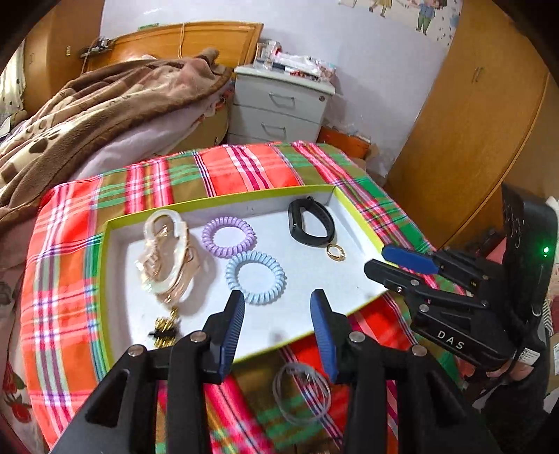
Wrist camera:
distance camera the surface at 190,273
(in inches) Answer: 6.8 inches
distance camera the black wristband at 296,227
(in inches) Answer: 9.1 inches
distance camera the surface at 155,289
(in inches) Answer: 5.3 inches
distance camera the surface at 379,90
(in inches) Answer: 36.8 inches
